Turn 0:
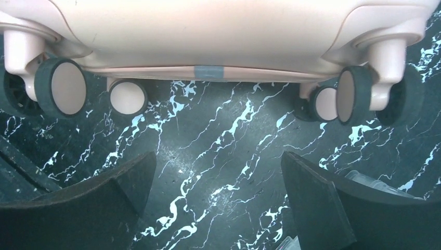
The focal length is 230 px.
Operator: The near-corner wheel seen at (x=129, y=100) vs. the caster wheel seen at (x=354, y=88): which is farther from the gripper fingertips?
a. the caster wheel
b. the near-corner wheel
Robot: b
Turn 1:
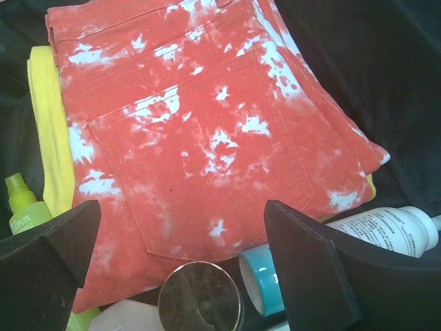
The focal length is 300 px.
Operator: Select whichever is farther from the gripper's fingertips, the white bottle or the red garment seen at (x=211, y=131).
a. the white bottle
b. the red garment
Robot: a
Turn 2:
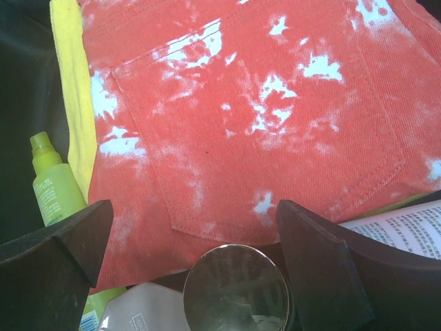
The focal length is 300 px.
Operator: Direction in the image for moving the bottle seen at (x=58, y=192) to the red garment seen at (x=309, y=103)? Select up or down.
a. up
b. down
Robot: a
